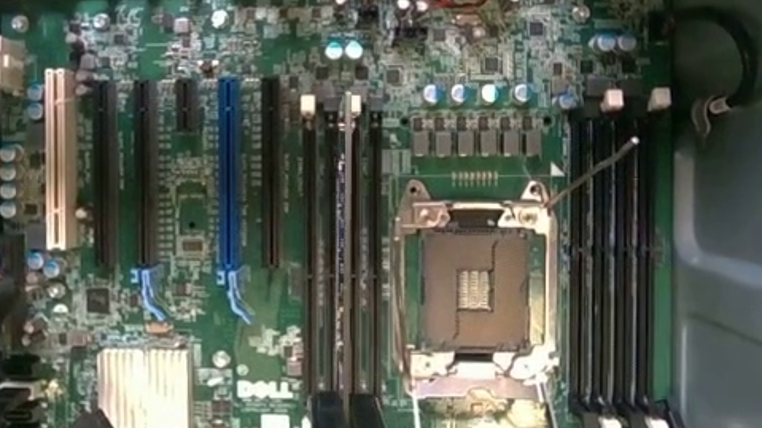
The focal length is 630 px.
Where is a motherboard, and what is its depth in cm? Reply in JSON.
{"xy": [336, 183], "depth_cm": 29.8}
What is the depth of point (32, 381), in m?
0.31
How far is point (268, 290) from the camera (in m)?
0.30
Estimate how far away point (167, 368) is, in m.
0.30
